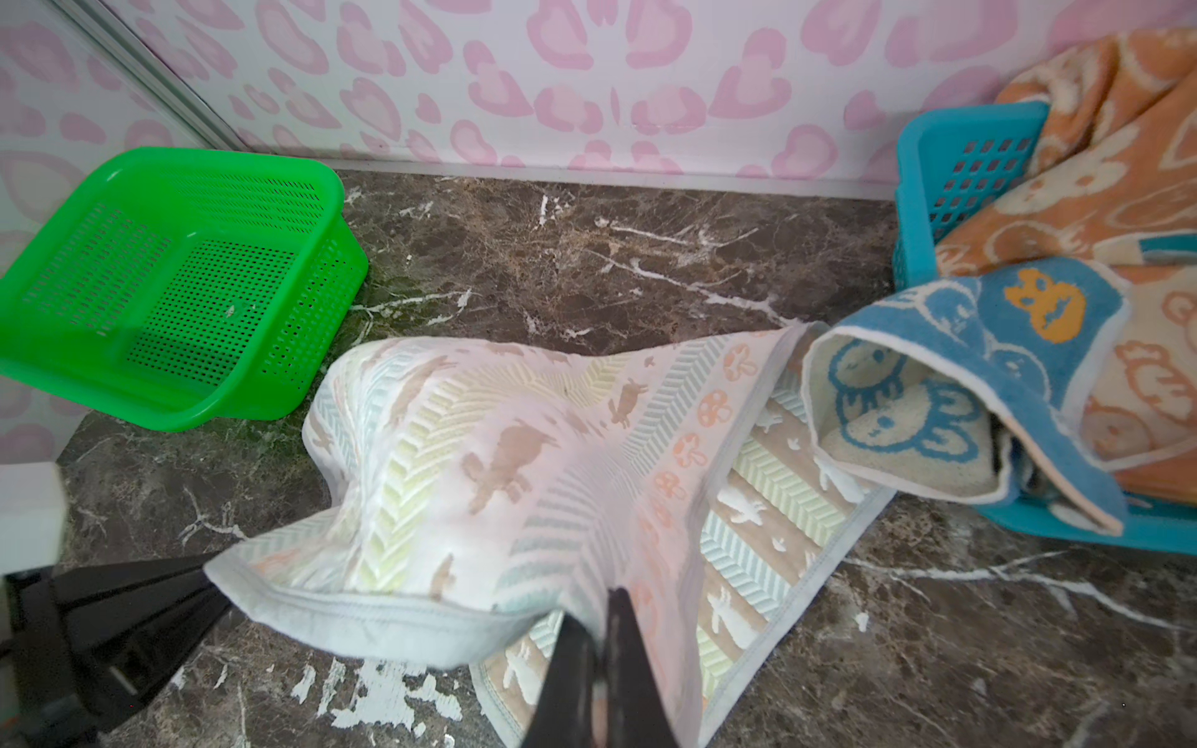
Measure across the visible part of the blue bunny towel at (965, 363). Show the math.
Real span ~ 11.4 cm
Edge pixels: (963, 502), (967, 277)
Span in pixels = sqrt((967 - 963)**2 + (502 - 277)**2) = 225 px
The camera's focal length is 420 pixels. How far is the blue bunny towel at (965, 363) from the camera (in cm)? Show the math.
Depth = focal length * real span / span in pixels = 420 * 11.4 / 225 = 21.3 cm
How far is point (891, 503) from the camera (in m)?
0.304
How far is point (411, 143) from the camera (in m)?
0.542
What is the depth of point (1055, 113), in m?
0.269
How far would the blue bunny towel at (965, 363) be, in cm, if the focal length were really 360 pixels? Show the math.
Depth = focal length * real span / span in pixels = 360 * 11.4 / 225 = 18.2 cm
